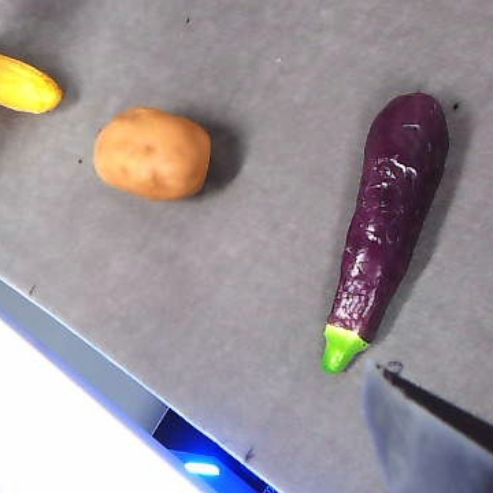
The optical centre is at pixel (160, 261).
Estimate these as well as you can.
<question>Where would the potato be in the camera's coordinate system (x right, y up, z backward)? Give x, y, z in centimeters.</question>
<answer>-0.6, 7.2, -41.0</answer>
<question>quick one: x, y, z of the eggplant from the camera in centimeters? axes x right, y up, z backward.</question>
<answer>13.7, 6.6, -34.7</answer>
